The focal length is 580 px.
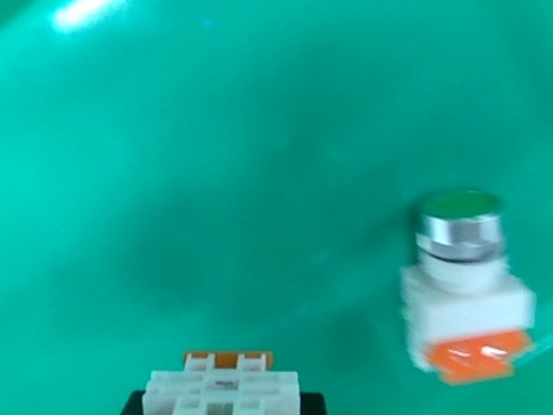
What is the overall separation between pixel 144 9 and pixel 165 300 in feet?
0.339

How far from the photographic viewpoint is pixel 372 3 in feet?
0.595

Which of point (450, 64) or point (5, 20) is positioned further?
point (450, 64)

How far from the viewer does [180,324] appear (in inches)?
8.65

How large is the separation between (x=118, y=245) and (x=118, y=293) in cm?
2.0

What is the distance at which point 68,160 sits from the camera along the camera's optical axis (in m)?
0.191

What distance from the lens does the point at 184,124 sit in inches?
7.50

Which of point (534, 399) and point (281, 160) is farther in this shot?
point (534, 399)

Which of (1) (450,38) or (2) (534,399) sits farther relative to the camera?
(2) (534,399)

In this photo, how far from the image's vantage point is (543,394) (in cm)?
23.5

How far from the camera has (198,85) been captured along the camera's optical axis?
0.611 feet

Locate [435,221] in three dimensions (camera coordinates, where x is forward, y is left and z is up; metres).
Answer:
(0.193, -0.052, -0.005)

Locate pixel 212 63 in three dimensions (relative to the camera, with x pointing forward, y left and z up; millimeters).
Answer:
(184, 20, 46)

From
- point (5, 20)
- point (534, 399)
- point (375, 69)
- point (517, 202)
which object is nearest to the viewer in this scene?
point (5, 20)

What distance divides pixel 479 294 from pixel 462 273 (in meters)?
0.011

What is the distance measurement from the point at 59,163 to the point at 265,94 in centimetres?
7.3

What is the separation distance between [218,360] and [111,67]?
0.096m

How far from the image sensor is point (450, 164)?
0.673ft

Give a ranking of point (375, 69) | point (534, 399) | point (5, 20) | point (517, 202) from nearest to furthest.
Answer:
point (5, 20), point (375, 69), point (517, 202), point (534, 399)

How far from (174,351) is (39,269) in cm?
5.9

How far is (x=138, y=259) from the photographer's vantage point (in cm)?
20.8

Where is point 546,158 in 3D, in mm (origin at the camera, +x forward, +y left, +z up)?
(208, -96, 17)

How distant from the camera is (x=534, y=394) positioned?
237mm
